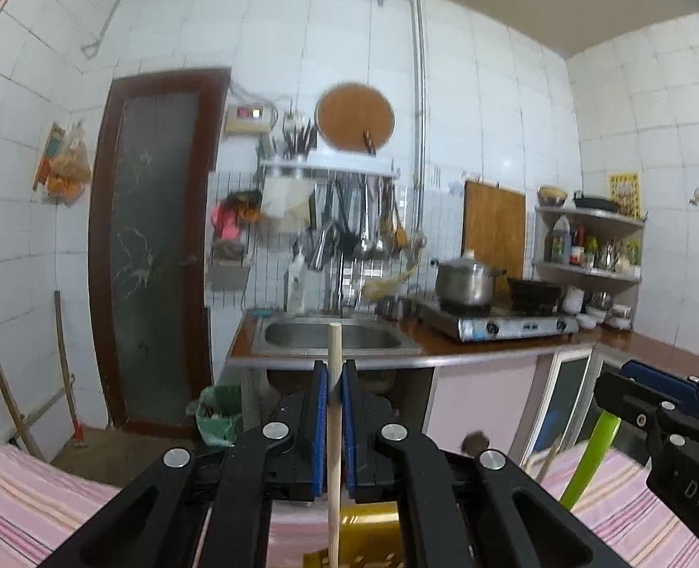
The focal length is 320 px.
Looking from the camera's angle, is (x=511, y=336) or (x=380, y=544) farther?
(x=511, y=336)

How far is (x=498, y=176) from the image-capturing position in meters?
1.54

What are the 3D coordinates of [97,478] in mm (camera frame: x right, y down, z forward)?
(-1134, 883, 886)

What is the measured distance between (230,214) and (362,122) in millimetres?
724

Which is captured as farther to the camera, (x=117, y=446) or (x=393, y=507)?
(x=117, y=446)

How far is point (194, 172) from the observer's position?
47.92 inches

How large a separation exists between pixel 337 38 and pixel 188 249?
4.178ft

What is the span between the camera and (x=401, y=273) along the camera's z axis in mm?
1440

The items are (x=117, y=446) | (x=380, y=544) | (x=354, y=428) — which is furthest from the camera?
(x=117, y=446)

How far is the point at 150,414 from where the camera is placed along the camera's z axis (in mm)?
1326

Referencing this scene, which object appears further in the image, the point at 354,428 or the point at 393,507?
the point at 393,507

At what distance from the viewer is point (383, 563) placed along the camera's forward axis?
15.6 centimetres

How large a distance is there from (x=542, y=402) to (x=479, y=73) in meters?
1.76

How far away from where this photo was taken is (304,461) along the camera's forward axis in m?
0.07

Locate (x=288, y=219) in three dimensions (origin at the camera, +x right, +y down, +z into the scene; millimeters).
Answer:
(-235, -251, 1193)

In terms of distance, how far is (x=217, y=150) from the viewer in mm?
1222

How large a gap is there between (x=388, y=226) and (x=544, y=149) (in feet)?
4.16

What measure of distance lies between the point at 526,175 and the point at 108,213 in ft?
7.34

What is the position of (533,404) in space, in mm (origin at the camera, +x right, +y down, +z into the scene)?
(798, 506, 1128)

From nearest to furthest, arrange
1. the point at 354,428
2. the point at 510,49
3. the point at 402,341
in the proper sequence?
1. the point at 354,428
2. the point at 402,341
3. the point at 510,49

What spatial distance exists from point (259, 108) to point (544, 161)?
65.70 inches

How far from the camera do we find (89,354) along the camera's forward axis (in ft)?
3.91

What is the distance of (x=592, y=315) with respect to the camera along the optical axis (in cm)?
148.0
